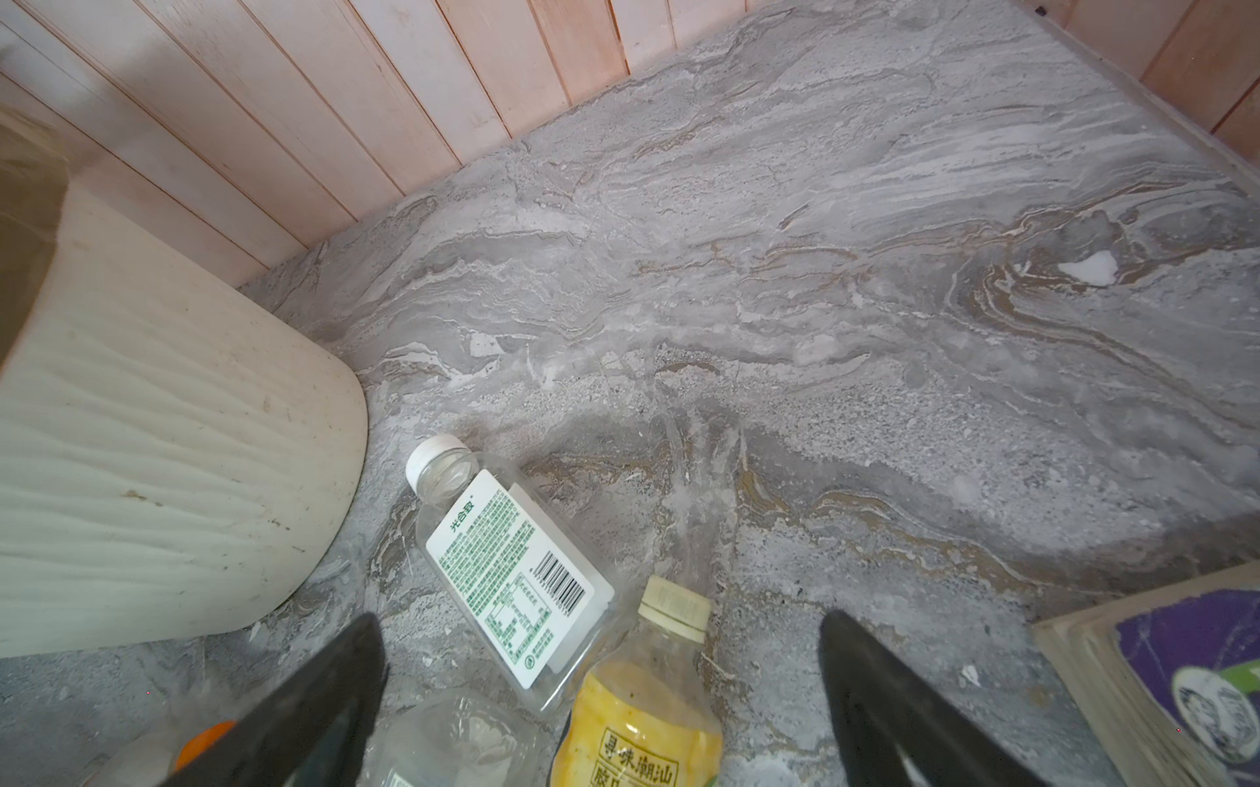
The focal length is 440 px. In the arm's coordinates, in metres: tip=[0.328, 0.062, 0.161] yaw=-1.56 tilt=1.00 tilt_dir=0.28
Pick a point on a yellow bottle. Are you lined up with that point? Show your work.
Yellow bottle: at (645, 730)
Spot straight below the gripper: (692, 632)
Offset right in the picture ≈ -0.016 m
Offset up in the picture ≈ -0.030 m
Picture right, in the arm's axes = (cos(yaw), sin(yaw)) = (cos(-1.56), sin(-1.56)) = (0.011, -1.000)
Picture up, in the arm's axes = (-sin(yaw), cos(yaw)) = (1.000, 0.011)
Move = offset right * picture right + offset up * picture up = -0.016 * (0.011, -1.000) + (-0.030) * (1.000, 0.011) = (-0.030, 0.016) m
New position = tip + move = (0.328, 0.062) + (-0.030, 0.016) = (0.298, 0.078) m
Distance to move = sqrt((-0.030)^2 + 0.016^2) = 0.034 m
Lined up (within 0.02 m)? 0.034 >= 0.02, so no
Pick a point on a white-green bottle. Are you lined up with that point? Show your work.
White-green bottle: at (531, 583)
Spot straight below the gripper: (692, 632)
Offset right in the picture ≈ -0.076 m
Offset up in the picture ≈ 0.020 m
Picture right, in the arm's axes = (cos(yaw), sin(yaw)) = (cos(-1.56), sin(-1.56)) = (0.011, -1.000)
Picture up, in the arm's axes = (-sin(yaw), cos(yaw)) = (1.000, 0.011)
Move = offset right * picture right + offset up * picture up = -0.076 * (0.011, -1.000) + 0.020 * (1.000, 0.011) = (0.019, 0.076) m
New position = tip + move = (0.328, 0.062) + (0.019, 0.076) = (0.347, 0.138) m
Distance to move = sqrt(0.019^2 + 0.076^2) = 0.078 m
Lined up (within 0.02 m)? 0.078 >= 0.02, so no
